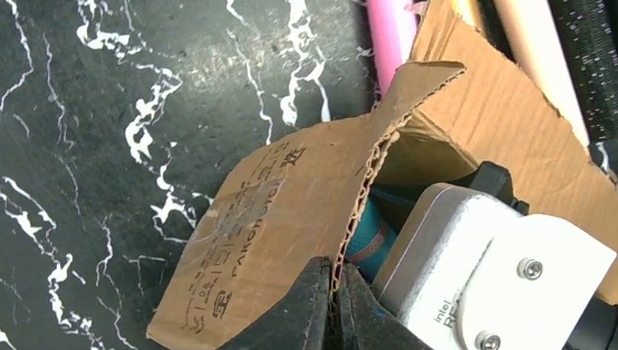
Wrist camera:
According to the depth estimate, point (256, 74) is 14.0 inches from the camera.
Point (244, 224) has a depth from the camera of 8.1 inches.
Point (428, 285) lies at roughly 4.2 inches from the camera.
